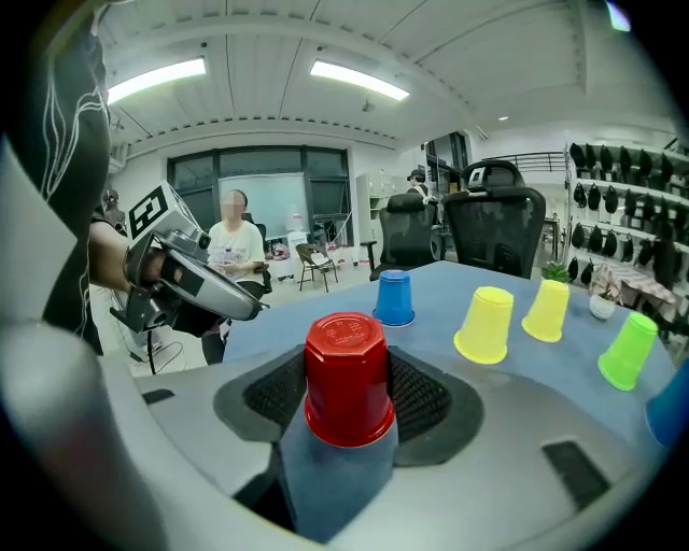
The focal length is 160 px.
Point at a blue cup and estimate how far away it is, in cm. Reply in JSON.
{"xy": [393, 309], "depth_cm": 24.6}
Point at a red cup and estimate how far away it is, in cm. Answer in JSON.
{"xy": [348, 408], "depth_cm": 7.5}
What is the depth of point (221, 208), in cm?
241.2
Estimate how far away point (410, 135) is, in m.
2.92
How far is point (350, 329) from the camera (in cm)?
9.2
